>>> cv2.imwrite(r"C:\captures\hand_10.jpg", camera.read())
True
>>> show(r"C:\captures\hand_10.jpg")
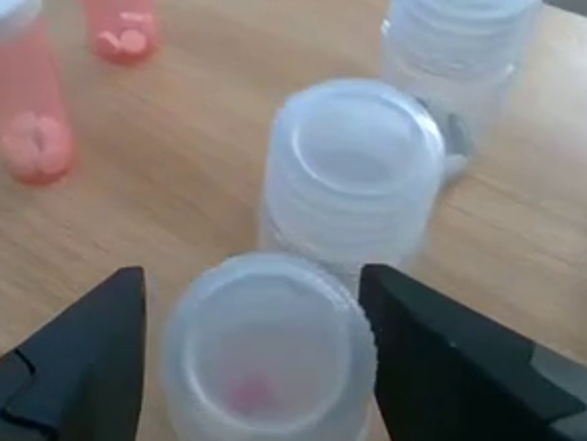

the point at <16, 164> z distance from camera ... 17 centimeters
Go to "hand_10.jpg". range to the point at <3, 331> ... 15 centimeters
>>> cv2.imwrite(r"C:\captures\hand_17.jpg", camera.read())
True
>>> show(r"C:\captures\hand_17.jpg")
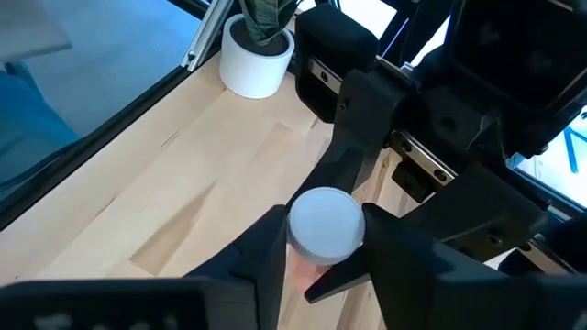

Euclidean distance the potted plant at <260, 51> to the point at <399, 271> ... 37 centimeters
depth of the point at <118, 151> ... 33 centimeters
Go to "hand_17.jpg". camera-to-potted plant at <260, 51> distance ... 39 centimeters
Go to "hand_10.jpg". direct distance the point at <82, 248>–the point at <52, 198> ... 2 centimeters
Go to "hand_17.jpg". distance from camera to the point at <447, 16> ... 69 centimeters
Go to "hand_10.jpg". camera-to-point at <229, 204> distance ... 18 centimeters
